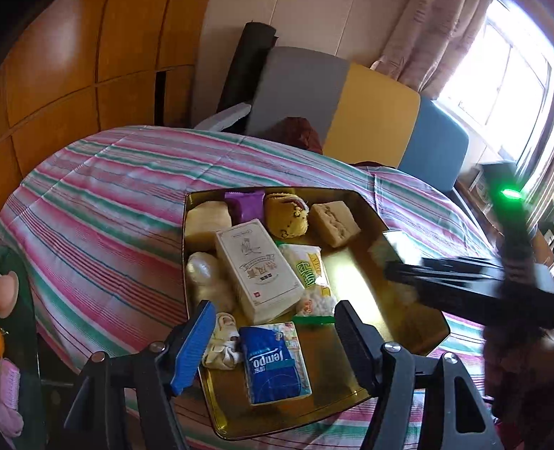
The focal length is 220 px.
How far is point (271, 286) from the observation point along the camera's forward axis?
19.1cm

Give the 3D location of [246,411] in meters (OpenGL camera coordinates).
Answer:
(-0.028, -0.168, -0.144)

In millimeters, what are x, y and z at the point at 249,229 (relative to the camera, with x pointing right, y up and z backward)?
(-29, -5, -233)

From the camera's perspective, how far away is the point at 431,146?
0.848 metres

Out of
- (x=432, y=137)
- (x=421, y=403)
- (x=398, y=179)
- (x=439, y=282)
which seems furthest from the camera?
(x=432, y=137)

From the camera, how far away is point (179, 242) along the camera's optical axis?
0.272 m

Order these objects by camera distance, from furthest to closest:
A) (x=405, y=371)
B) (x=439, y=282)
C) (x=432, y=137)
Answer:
(x=432, y=137), (x=439, y=282), (x=405, y=371)

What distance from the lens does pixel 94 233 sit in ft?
0.801

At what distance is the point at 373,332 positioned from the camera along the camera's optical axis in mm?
84

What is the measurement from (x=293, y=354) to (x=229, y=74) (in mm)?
1228

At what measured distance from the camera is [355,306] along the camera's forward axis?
255 millimetres

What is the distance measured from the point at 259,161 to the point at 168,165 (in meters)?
0.197

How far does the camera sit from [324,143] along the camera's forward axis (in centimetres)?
96.9

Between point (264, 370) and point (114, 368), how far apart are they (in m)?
0.129

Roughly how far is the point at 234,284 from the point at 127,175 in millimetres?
342

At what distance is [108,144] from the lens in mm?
443

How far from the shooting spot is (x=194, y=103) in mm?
1214

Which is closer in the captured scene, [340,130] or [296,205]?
[296,205]

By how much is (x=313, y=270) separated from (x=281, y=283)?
2.16 inches

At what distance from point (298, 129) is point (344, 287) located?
80.8 centimetres

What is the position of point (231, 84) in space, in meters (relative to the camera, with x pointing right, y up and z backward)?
(-0.231, 0.738, -0.949)

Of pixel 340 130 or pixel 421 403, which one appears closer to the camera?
pixel 421 403
